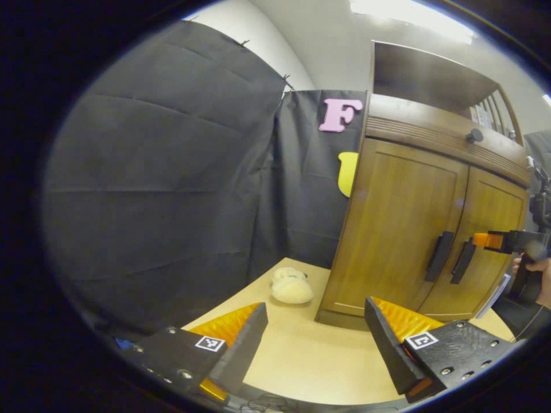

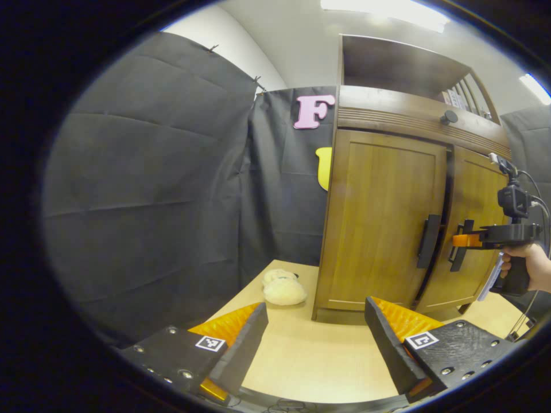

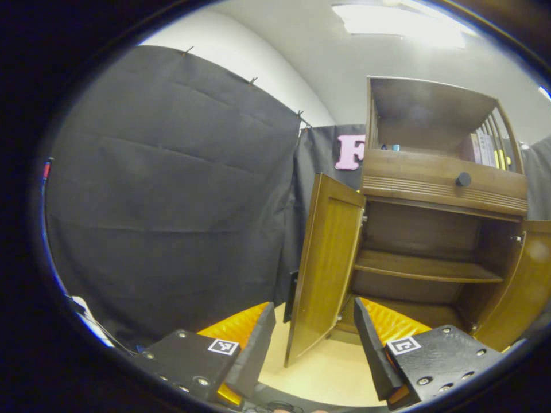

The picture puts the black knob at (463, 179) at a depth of 26.5 cm.
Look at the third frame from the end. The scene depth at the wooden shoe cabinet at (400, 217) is 24.0 cm.
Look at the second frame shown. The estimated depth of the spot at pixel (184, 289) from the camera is 68.8 cm.
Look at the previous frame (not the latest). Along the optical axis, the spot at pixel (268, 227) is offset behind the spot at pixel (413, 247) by 67.3 cm.
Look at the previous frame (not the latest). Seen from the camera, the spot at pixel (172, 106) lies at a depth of 54.9 cm.
